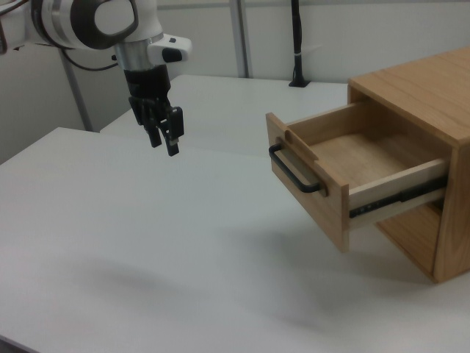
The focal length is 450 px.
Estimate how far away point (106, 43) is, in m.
0.668
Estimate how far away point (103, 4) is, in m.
0.635
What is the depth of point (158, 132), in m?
0.893
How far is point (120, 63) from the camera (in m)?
0.763
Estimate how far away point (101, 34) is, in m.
0.649
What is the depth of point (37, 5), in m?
0.669
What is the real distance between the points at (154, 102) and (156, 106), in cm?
0.8
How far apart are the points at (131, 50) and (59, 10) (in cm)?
12.9
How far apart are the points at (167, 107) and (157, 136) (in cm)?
11.3
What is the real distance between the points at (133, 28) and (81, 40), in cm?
8.7
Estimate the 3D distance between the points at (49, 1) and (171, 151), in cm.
32.6
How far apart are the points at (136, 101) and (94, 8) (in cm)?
25.4
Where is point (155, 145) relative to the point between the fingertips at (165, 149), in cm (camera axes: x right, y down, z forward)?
-2.3, -1.0, 1.4
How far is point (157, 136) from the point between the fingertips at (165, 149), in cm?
3.4
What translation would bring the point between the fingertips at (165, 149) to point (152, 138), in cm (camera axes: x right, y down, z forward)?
-2.7, -2.2, 0.4
